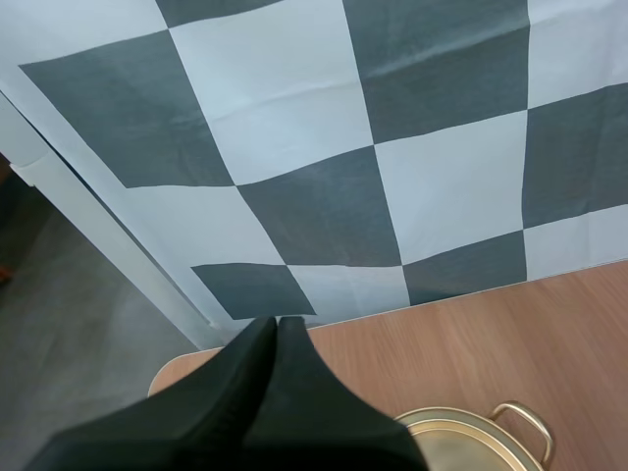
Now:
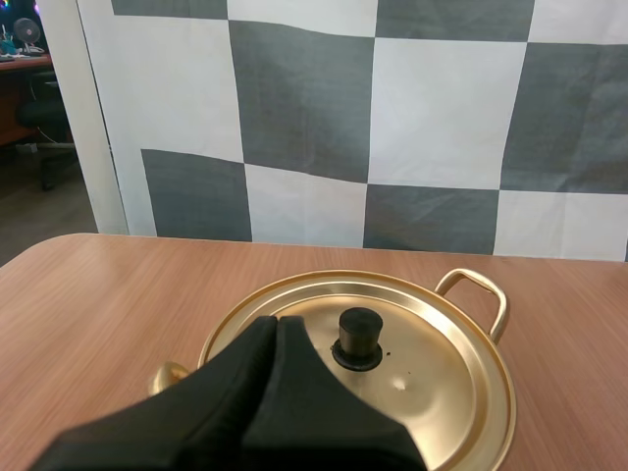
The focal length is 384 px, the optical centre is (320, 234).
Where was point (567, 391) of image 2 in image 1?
[610, 441]
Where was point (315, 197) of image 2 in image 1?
[357, 277]
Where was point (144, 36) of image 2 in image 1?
[160, 200]
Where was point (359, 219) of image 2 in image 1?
[401, 284]
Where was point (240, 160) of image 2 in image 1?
[282, 263]
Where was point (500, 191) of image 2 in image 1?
[524, 230]
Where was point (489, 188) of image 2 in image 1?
[513, 231]
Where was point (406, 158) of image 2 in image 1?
[431, 231]
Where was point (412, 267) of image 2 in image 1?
[458, 317]
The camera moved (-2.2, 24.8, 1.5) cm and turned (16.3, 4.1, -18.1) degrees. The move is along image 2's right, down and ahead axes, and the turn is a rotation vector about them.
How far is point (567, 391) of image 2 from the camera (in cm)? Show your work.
Same point in image 1: (610, 441)
Lens distortion: small
Corrected for the turn = (610, 441) rotated by (-16.3, -4.1, 18.1) degrees = (527, 699)
Disparity in y = 699 − 391 = 308 px
Pixels from centre = 699 − 234 = 465 px
Depth = (focal length × move down − pixels from centre × move ahead) ÷ disparity = (384 × 24.8 − 465 × 1.5) ÷ 308 = (9523.2 − 697.5) ÷ 308 = 8825.7 ÷ 308 = 28.7 cm
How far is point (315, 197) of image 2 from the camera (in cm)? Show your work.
Same point in image 1: (357, 277)
Lens distortion: small
Corrected for the turn = (357, 277) rotated by (-16.3, -4.1, 18.1) degrees = (297, 398)
Disparity in y = 398 − 197 = 201 px
Pixels from centre = 398 − 234 = 164 px
Depth = (focal length × move down − pixels from centre × move ahead) ÷ disparity = (384 × 24.8 − 164 × 1.5) ÷ 201 = (9523.2 − 246) ÷ 201 = 9277.2 ÷ 201 = 46.2 cm
